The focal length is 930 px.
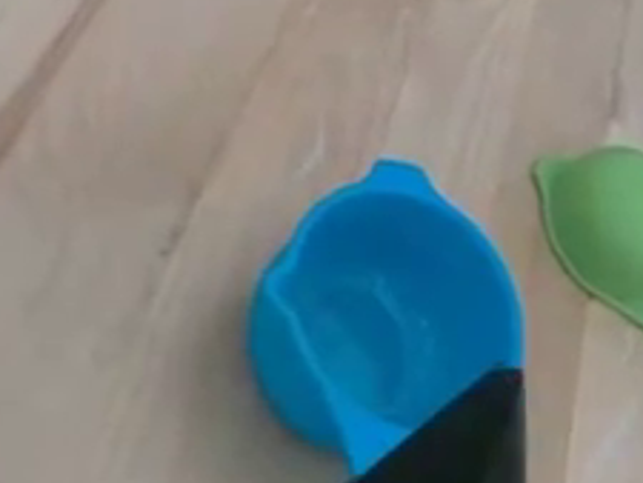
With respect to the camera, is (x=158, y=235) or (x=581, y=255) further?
(x=581, y=255)

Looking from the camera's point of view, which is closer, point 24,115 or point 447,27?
point 24,115

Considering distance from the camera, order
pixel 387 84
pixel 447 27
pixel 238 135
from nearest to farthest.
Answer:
pixel 238 135
pixel 387 84
pixel 447 27

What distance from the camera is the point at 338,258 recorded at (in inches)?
10.35

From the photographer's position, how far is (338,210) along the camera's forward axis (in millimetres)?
243

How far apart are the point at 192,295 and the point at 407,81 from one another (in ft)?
0.384

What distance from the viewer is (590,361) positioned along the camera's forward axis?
12.30 inches

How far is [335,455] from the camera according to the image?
0.839 feet

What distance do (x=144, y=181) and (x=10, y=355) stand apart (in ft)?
0.191

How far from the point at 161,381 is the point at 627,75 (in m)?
0.252

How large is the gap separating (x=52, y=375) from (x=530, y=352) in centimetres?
14.5

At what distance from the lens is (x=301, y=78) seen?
11.98 inches

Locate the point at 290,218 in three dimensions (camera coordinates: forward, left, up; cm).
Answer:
(28.1, 0.8, 0.7)

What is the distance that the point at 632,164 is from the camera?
32.2 cm

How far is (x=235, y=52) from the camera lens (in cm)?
29.7

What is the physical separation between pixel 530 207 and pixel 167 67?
0.131 metres

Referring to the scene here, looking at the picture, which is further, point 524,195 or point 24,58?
point 524,195

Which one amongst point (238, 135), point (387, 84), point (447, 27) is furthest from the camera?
point (447, 27)

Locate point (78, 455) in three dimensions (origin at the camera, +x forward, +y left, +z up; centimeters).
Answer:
(22.8, 5.3, -4.8)

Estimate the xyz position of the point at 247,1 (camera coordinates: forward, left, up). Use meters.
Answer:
(0.308, 0.022, 0.076)

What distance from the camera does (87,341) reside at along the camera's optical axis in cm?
24.0

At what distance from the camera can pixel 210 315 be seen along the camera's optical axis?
0.257 meters

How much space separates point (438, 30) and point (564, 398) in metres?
0.144
